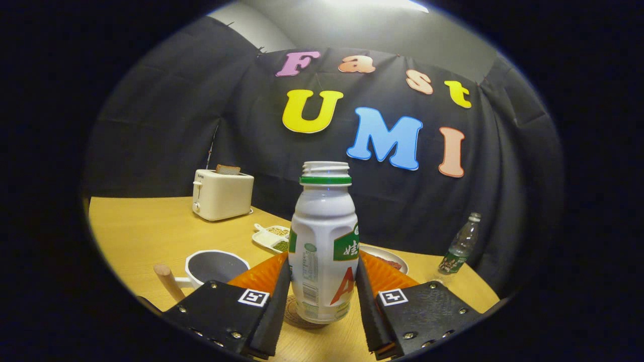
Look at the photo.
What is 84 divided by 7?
84 divided by 7 is 12.
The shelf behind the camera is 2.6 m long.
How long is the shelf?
The shelf is 2.6 m long.
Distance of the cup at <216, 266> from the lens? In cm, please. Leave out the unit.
16.3
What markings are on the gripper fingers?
Each finger has a small black-and-white square marker on it.
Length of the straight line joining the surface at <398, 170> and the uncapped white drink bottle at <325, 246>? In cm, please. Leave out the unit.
70.2
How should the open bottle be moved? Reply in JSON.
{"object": "open bottle", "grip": "gentle but firm around the body", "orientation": "keep upright", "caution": "it may spill if tilted"}
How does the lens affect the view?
The wide fisheye lens gives a rounded, distorted view with black corners.
